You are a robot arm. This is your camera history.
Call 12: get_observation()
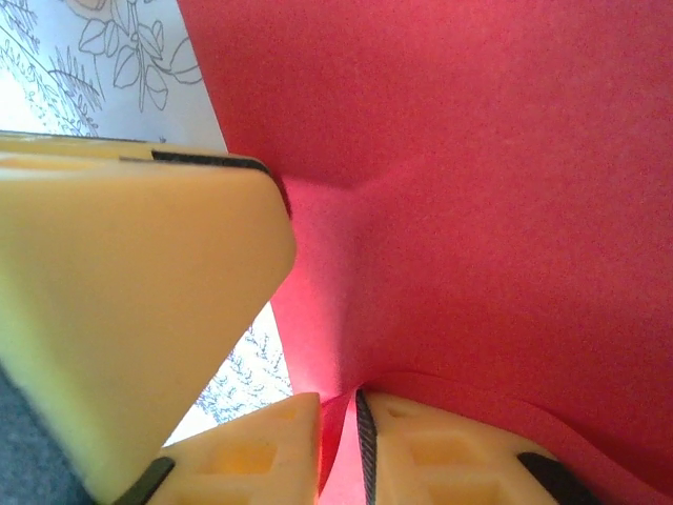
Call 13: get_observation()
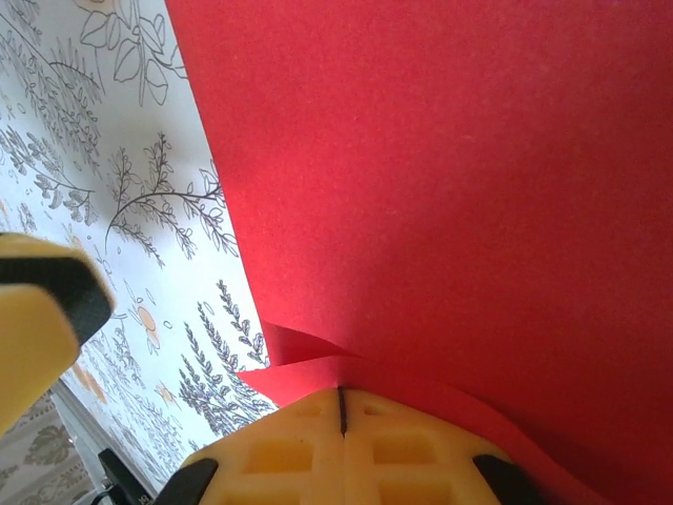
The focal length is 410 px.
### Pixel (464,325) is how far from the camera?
6.3 centimetres.

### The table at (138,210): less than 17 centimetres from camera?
Yes.

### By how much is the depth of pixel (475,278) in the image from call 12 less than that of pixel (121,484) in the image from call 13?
29.2 centimetres.

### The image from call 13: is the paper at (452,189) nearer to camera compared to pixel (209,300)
Yes.

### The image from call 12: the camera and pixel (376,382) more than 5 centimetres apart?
Yes.

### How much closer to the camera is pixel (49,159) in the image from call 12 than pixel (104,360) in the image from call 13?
19.9 centimetres.

